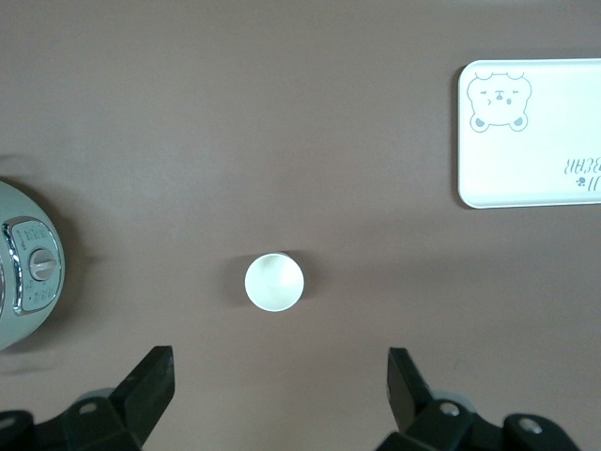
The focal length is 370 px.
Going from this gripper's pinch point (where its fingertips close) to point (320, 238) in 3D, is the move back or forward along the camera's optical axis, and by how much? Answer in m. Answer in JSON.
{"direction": "forward", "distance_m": 0.395}

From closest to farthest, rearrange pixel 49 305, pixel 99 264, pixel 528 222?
1. pixel 49 305
2. pixel 99 264
3. pixel 528 222

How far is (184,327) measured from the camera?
559mm

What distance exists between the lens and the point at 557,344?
0.60 metres

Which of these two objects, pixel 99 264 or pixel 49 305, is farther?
pixel 99 264

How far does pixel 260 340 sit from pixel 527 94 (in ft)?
1.85

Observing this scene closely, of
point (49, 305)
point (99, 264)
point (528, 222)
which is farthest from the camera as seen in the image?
point (528, 222)

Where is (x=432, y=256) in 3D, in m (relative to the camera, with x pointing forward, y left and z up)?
(0.573, -0.203, -0.043)

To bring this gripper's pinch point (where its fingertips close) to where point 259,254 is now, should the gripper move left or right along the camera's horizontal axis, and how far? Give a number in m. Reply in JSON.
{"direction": "left", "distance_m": 0.056}

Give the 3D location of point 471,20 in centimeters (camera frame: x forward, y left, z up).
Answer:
(54.4, -25.4, 31.6)

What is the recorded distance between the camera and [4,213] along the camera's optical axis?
0.44 m

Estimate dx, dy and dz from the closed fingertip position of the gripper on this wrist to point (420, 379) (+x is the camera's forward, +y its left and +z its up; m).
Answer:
(-0.041, -0.050, 0.011)

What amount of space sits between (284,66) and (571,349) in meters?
0.65

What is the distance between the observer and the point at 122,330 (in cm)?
55.3

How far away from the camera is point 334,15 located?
53.1cm

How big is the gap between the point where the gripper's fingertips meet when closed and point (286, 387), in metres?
0.46

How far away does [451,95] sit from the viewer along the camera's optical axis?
1.812 ft

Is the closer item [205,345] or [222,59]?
[222,59]

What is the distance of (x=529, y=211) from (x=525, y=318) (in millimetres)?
176

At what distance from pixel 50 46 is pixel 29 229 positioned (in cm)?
26.5

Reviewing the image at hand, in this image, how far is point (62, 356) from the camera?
21.68 inches

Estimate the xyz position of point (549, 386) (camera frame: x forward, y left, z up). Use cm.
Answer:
(60.8, -41.5, -26.4)

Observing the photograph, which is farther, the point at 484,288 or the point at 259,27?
the point at 484,288

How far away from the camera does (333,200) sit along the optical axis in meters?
0.56

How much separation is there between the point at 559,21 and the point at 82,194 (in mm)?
764

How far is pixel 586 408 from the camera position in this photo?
0.62 m

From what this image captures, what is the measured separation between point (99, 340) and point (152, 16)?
485 mm
